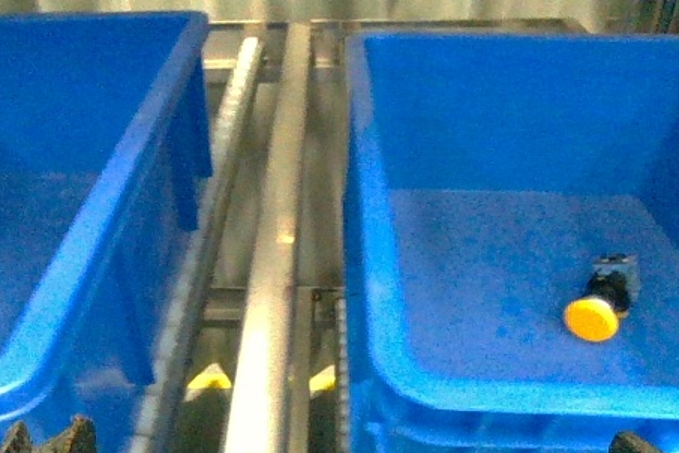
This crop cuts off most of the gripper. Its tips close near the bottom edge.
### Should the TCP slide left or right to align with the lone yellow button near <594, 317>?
right

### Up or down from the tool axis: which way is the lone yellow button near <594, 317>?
down

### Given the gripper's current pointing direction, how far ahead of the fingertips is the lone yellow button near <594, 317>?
33.1 centimetres

